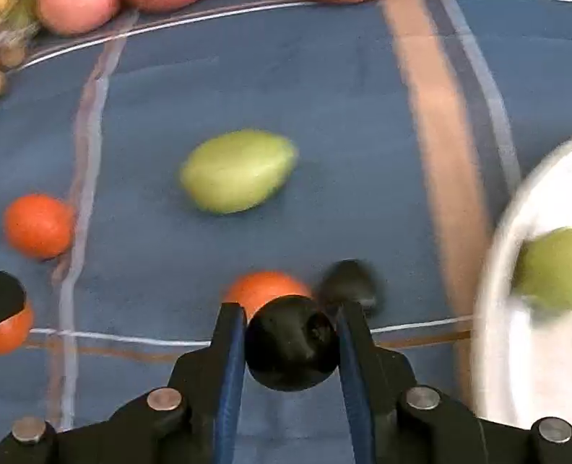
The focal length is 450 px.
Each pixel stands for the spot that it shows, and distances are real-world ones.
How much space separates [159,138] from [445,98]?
164 millimetres

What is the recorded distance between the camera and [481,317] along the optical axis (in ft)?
0.52

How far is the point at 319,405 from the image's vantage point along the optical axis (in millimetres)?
182

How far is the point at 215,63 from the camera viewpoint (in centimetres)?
26.2

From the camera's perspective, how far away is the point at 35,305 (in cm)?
21.9

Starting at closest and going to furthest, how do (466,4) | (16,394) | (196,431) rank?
(196,431) < (16,394) < (466,4)

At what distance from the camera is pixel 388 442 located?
2.73 inches

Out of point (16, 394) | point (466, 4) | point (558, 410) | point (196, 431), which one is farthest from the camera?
point (466, 4)

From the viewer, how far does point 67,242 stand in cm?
22.4

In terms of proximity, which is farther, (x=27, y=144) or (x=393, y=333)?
(x=27, y=144)

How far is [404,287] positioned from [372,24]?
6.65 inches

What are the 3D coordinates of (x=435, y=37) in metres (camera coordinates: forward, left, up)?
(0.244, -0.093, 0.119)

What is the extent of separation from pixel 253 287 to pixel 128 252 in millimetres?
83

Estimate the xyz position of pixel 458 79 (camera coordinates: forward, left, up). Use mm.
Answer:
(227, -98, 85)

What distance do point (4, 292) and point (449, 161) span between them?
0.695 ft

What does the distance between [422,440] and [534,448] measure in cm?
2.1

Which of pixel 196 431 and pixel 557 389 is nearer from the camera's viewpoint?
pixel 196 431

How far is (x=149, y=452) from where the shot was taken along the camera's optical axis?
0.06m

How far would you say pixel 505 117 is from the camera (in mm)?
213

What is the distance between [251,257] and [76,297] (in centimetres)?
9.8

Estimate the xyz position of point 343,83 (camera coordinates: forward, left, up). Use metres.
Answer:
(0.239, -0.032, 0.083)

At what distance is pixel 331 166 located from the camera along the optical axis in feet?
0.73

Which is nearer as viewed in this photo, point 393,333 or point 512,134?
point 393,333
